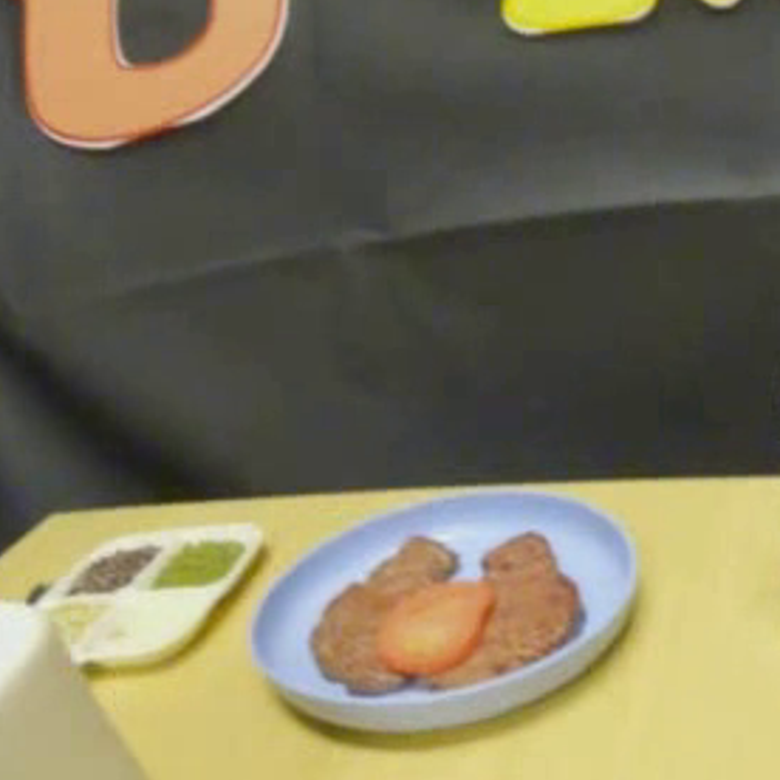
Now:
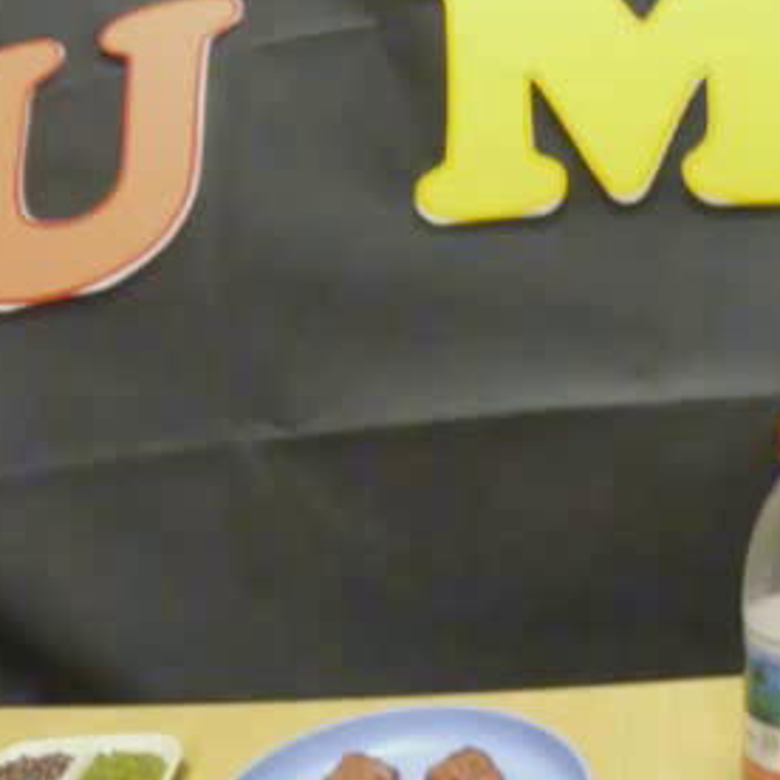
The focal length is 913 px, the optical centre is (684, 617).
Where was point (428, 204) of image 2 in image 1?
[515, 16]
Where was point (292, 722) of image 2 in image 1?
[367, 508]
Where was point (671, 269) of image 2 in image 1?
[771, 71]
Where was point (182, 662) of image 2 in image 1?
[289, 464]
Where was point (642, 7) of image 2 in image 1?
out of view
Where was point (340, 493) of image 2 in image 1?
[441, 294]
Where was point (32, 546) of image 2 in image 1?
[143, 362]
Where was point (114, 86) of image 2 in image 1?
out of view
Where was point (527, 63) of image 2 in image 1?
out of view
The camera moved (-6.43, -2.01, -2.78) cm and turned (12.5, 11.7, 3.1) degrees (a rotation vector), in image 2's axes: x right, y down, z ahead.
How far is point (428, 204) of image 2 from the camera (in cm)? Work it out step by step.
Same point in image 1: (515, 16)
Lens distortion: too large to triangulate
Depth ≈ 60.5 cm
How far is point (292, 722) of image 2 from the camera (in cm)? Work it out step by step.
Same point in image 1: (367, 508)
Lens distortion: too large to triangulate
Depth ≈ 58.9 cm
